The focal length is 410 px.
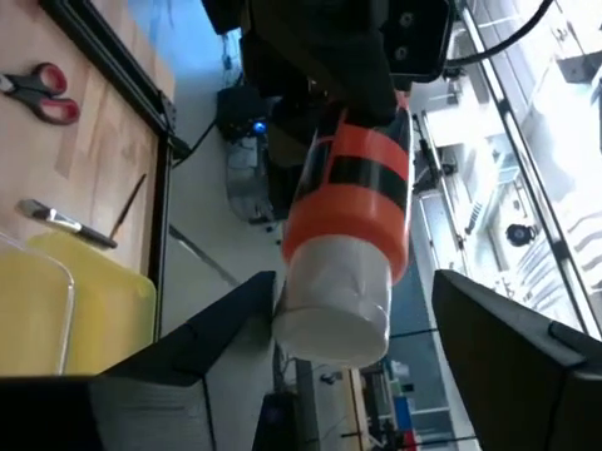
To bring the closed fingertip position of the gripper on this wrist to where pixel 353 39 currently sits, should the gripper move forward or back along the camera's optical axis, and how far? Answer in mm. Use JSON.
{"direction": "forward", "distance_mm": 41}

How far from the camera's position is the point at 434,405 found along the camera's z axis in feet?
12.610

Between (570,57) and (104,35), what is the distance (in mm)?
3879

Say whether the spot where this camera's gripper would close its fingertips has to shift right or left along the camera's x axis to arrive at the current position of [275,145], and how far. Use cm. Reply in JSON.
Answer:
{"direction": "left", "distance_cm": 3.0}

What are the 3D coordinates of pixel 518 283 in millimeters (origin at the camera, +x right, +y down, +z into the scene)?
(2343, 627, 4248)

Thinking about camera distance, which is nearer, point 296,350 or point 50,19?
point 296,350

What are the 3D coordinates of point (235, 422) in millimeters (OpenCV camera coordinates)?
(-12, 35, 74)

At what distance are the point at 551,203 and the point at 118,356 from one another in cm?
407.4

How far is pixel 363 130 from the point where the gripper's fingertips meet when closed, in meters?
0.051

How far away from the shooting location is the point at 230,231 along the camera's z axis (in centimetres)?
364.5

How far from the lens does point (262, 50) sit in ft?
0.667

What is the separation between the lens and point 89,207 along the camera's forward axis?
554mm

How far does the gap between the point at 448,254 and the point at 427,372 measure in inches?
54.10

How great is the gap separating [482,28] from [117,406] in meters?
5.242

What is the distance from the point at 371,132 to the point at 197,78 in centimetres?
369.1

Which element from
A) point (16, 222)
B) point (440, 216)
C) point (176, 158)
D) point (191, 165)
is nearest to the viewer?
point (16, 222)

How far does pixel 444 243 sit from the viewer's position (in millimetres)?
4665

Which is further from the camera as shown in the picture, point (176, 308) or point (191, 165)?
point (191, 165)

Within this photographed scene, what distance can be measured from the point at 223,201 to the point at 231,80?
135.8cm

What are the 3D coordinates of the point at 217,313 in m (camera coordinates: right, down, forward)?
(-0.016, 0.017, 0.080)

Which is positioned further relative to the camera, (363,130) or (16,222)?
(16,222)

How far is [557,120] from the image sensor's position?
353.4cm

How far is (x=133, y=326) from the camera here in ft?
1.759

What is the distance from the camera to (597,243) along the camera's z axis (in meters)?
3.310

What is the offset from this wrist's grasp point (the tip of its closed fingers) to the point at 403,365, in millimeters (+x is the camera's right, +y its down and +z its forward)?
(1003, 1372, 3906)

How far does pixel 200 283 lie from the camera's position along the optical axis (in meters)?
2.869

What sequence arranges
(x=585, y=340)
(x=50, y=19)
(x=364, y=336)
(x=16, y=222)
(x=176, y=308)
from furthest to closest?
(x=176, y=308) → (x=50, y=19) → (x=16, y=222) → (x=364, y=336) → (x=585, y=340)
